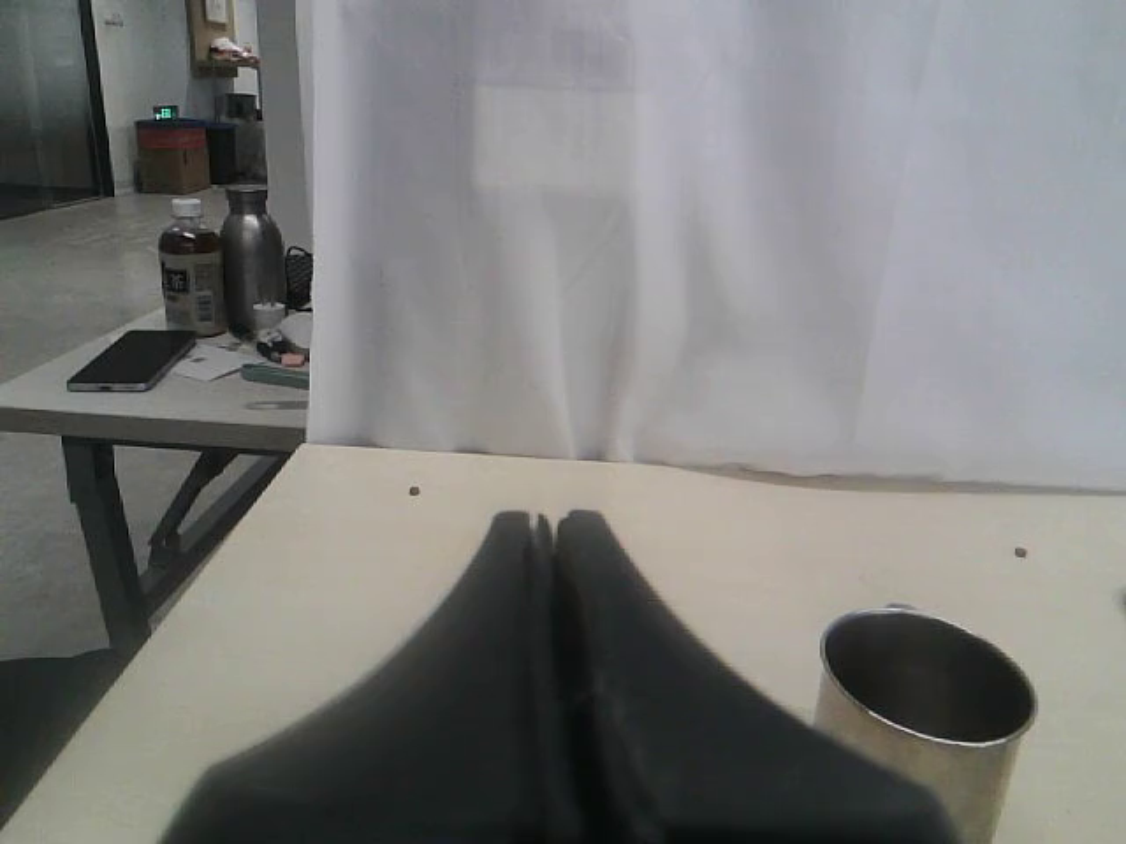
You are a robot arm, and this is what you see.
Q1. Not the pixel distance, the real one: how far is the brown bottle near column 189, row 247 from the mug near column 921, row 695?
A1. 0.882 m

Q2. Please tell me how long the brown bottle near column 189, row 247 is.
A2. 0.155 m

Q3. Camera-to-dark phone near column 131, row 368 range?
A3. 0.879 m

